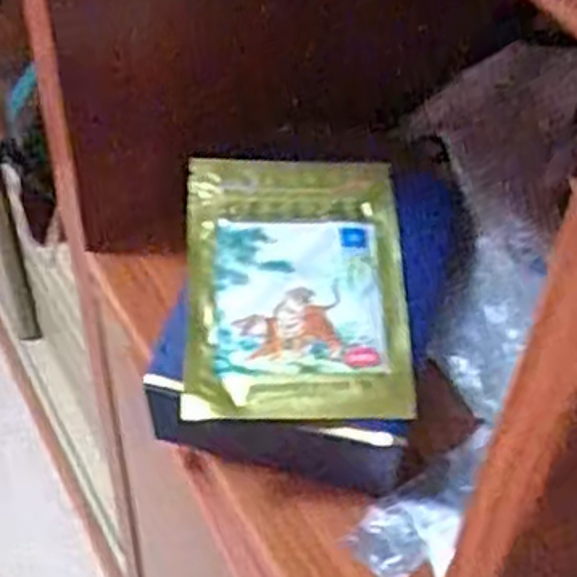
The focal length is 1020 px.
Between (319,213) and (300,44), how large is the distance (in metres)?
0.190

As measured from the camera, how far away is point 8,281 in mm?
1608

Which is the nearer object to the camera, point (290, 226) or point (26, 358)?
point (290, 226)

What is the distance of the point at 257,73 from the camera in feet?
2.416

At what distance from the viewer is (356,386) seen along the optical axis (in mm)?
512

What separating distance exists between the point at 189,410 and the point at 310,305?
89mm

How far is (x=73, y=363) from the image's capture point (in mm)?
1435

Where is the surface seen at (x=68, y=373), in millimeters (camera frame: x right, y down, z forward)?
(-315, 122, 1457)

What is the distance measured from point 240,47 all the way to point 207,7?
0.134ft

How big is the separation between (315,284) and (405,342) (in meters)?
0.059

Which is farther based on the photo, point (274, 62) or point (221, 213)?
point (274, 62)

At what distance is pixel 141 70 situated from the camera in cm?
72.6

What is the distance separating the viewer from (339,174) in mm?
588

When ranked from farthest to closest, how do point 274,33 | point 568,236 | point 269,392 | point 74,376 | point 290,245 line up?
point 74,376 > point 274,33 > point 290,245 > point 269,392 > point 568,236

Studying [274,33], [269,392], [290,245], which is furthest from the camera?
[274,33]

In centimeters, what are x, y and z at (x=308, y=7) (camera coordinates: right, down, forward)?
(1.4, -19.0, 68.9)

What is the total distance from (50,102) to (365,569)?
0.425 m

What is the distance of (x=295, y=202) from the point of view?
57.9 centimetres

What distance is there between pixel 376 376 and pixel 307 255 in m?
0.085

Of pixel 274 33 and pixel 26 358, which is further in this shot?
pixel 26 358

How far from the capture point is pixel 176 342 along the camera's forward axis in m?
0.536

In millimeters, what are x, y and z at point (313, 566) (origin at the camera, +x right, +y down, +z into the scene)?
(13, 143, 522)

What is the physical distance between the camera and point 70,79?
0.745 m
